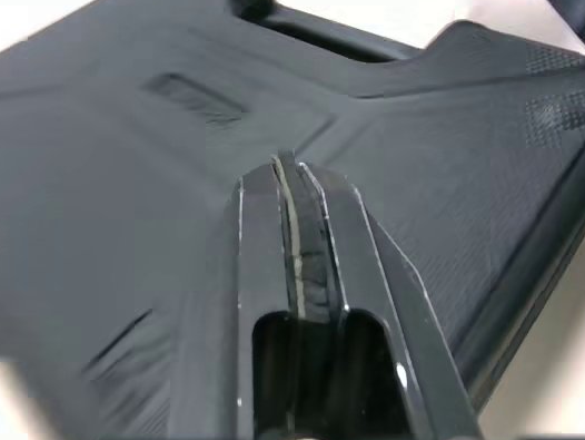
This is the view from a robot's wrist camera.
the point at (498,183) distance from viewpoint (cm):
14.6
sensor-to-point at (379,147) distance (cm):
15.8
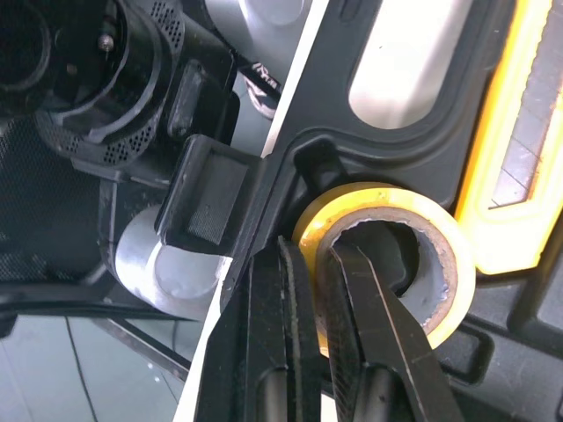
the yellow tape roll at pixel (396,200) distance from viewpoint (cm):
8.6
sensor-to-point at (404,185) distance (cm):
10.3
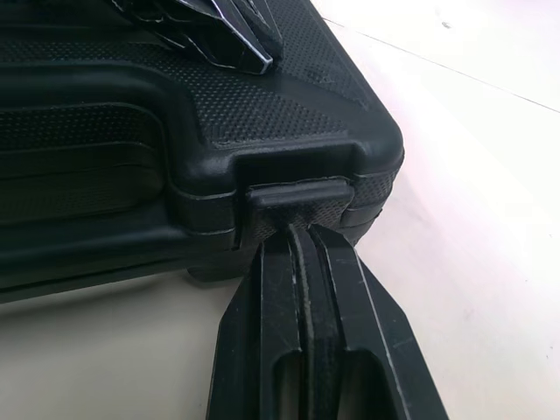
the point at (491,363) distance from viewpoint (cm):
11.6
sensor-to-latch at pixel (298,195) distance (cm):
8.8
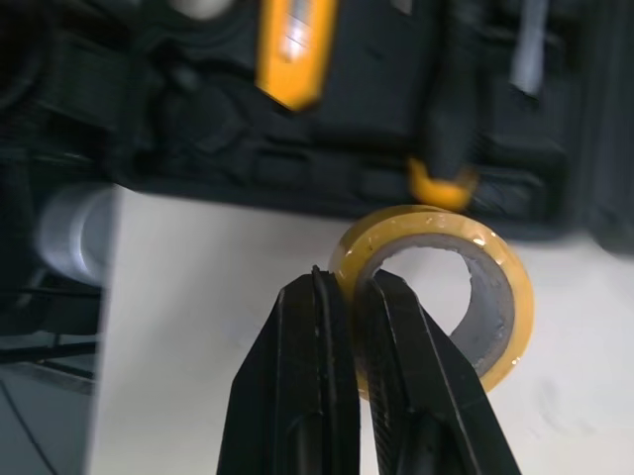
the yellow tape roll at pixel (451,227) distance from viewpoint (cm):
8.7
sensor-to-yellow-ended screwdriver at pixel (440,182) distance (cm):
14.7
